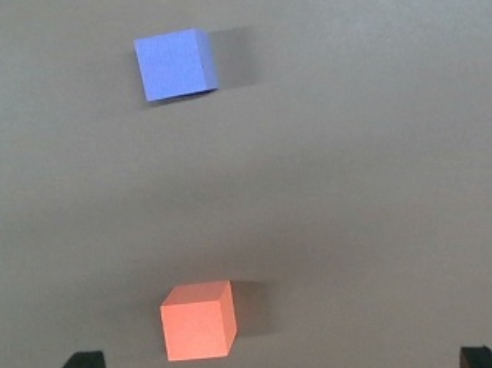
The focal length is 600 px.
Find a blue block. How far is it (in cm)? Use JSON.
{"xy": [176, 59], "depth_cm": 57.6}
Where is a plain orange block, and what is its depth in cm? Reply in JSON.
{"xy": [197, 309], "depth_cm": 60.8}
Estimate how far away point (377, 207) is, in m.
0.65
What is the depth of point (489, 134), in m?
0.64
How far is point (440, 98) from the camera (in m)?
0.63
